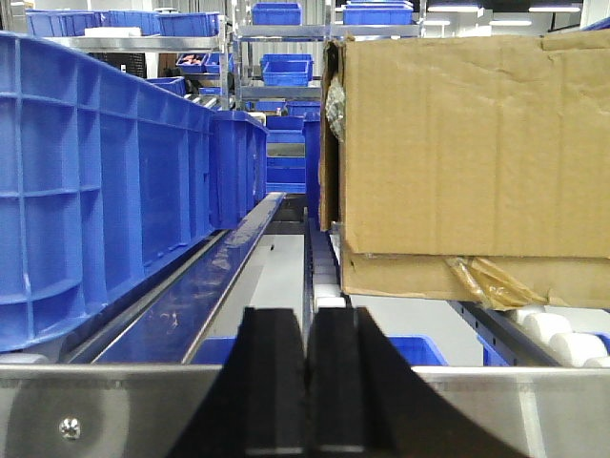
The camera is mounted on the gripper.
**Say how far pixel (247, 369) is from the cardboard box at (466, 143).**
28.7 cm

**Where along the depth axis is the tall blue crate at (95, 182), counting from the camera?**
29.8 cm

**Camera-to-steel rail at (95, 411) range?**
22.5 cm

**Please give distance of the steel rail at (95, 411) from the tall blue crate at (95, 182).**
13.8 cm

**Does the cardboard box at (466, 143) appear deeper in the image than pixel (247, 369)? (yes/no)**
yes

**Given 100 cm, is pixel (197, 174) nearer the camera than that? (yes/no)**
yes

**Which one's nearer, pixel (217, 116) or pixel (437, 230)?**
pixel (437, 230)

